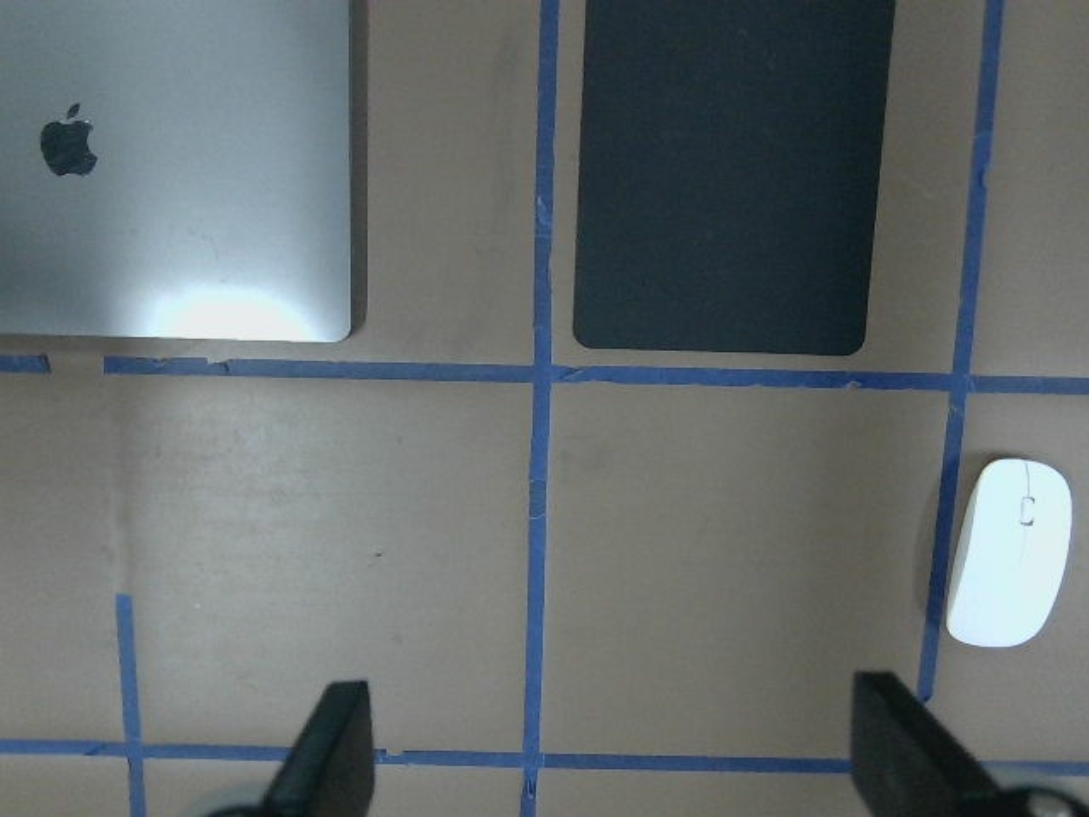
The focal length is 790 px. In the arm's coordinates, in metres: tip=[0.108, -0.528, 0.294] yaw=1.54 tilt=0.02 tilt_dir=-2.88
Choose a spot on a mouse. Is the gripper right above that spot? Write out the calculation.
Mouse: at (1014, 531)
Going straight down, the gripper lands at: (573, 462)
Gap right in the image ~ 0.248 m
Gap up in the image ~ -0.042 m
Image right, in the arm's axes = (cos(yaw), sin(yaw)) = (cos(1.54), sin(1.54)) = (0.031, 1.000)
Image up, in the arm's axes = (-sin(yaw), cos(yaw)) = (-1.000, 0.031)
Move = gap right * image right + gap up * image up = 0.248 * (0.031, 1.000) + (-0.042) * (-1.000, 0.031) = (0.050, 0.247) m
New position = tip + move = (0.108, -0.528) + (0.050, 0.247) = (0.158, -0.281) m
Distance to move = sqrt(0.050**2 + 0.247**2) = 0.252 m
Lined up (within 0.02 m)? 0.252 >= 0.02, so no
